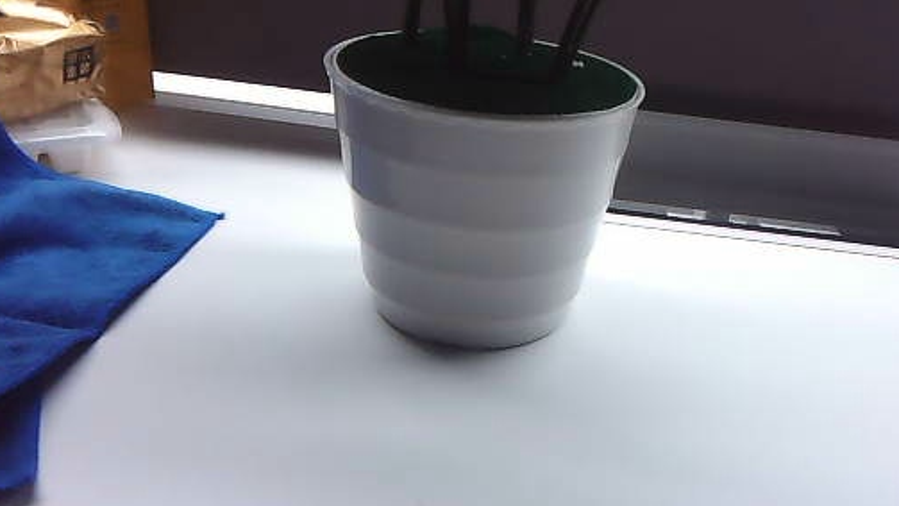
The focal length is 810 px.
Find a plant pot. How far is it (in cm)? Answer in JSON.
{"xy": [479, 210], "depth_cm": 36.7}
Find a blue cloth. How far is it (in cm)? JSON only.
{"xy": [70, 247], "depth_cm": 45.4}
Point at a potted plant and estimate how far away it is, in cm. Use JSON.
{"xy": [483, 131], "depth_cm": 34.4}
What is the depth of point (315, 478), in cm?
32.1
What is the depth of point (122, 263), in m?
0.448
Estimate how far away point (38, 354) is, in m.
0.355
